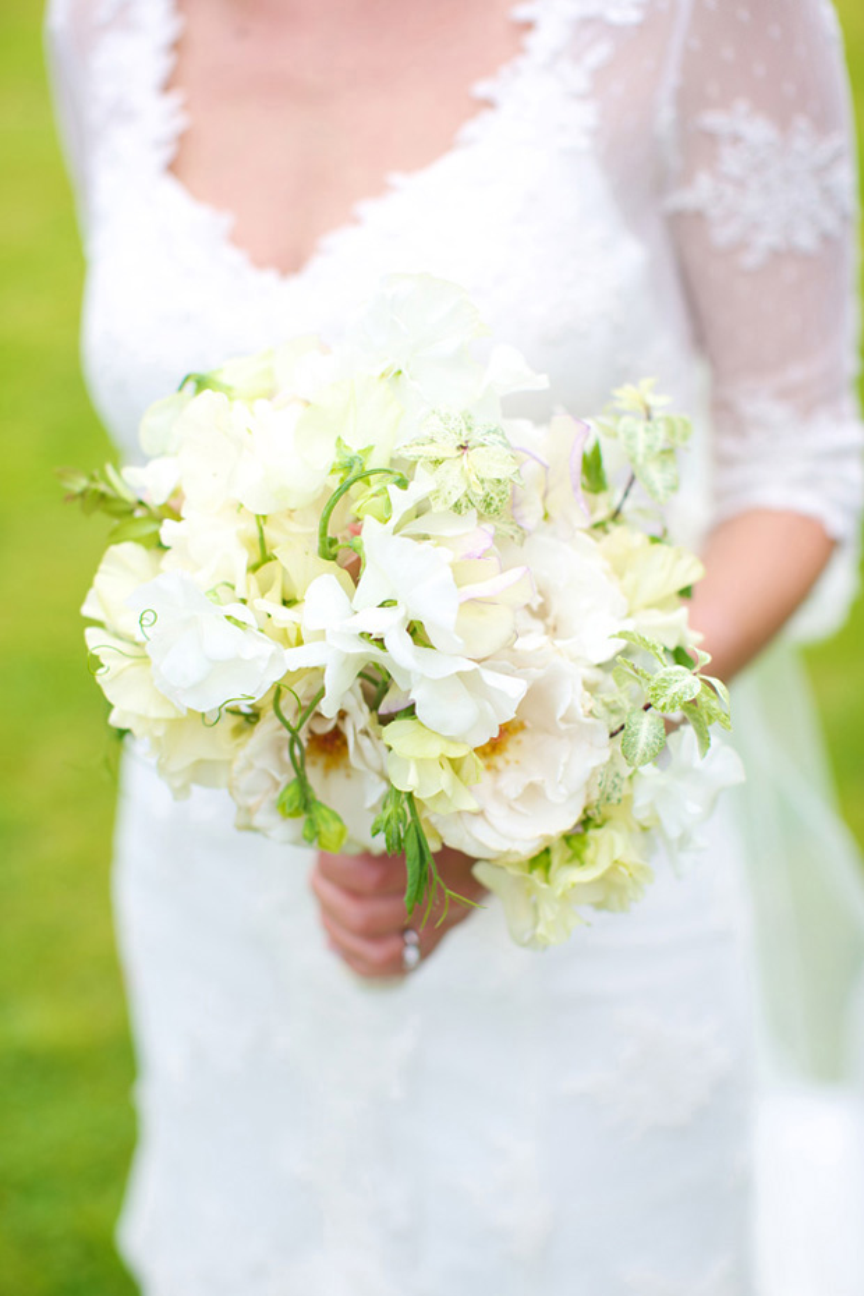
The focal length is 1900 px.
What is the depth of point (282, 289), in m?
0.921
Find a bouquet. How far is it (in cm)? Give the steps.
Position in the image: (417, 609)
Edges: (144, 425), (707, 810)
Span in pixels = √((707 - 144)² + (810 - 425)²) = 682 px
Physical span ≈ 24.7 cm
Distance = focal length · physical span / span in pixels = 1900 · 24.7 / 682 = 68.8 cm
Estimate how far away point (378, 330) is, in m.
0.691
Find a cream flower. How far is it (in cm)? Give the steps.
Position in the image: (533, 771)
Edges: (485, 857), (581, 676)
Span in pixels = √((581 - 485)² + (857 - 676)²) = 205 px
Physical span ≈ 7.4 cm
Distance = focal length · physical span / span in pixels = 1900 · 7.4 / 205 = 68.6 cm
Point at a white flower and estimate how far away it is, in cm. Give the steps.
Position in the image: (409, 665)
Edges: (303, 618), (509, 718)
Span in pixels = √((509 - 303)² + (718 - 618)²) = 229 px
Physical span ≈ 7.8 cm
Distance = focal length · physical span / span in pixels = 1900 · 7.8 / 229 = 64.7 cm
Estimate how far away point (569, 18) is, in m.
0.906
